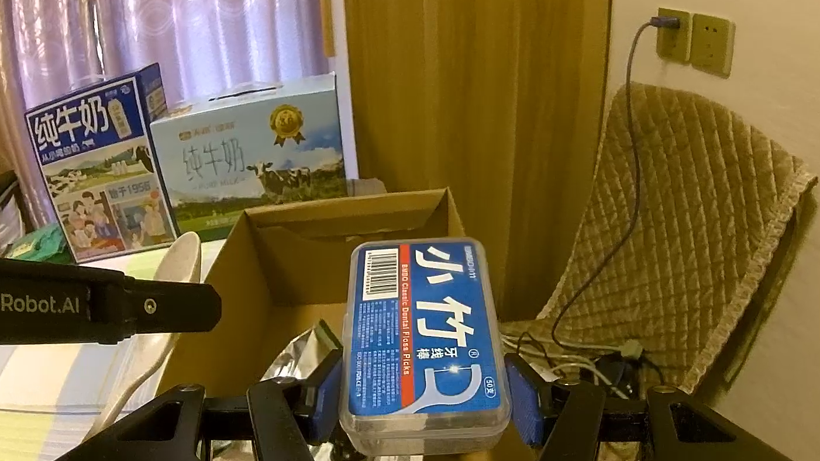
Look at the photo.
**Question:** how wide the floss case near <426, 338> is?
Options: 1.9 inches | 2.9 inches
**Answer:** 1.9 inches

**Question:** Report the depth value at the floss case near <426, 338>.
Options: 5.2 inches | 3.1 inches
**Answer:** 5.2 inches

